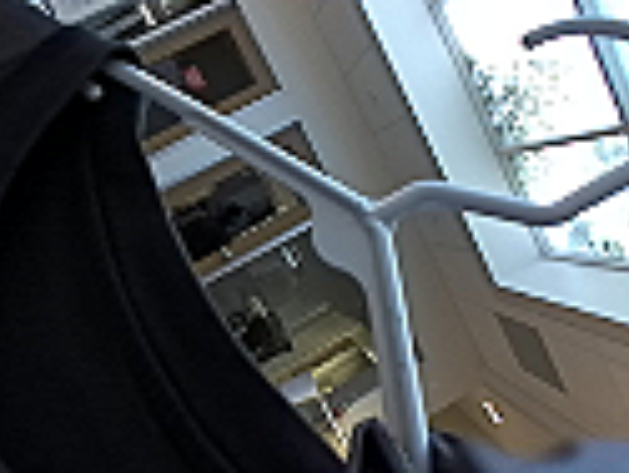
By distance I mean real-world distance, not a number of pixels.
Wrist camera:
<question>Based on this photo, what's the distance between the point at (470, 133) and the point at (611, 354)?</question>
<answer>I'd say 72.8 inches.</answer>
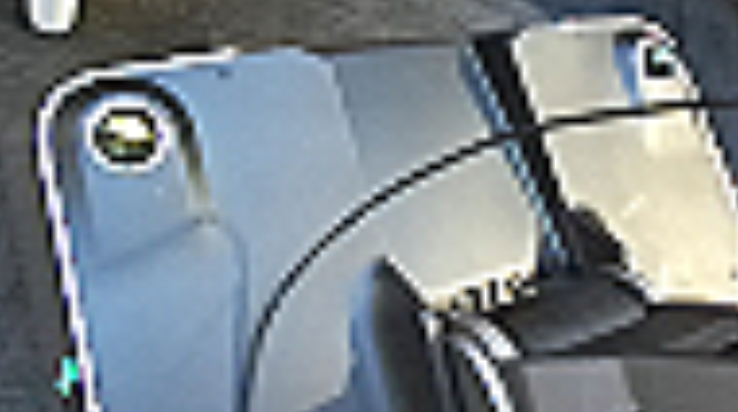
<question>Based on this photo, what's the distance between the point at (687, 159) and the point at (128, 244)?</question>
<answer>I'd say 22.1 inches.</answer>
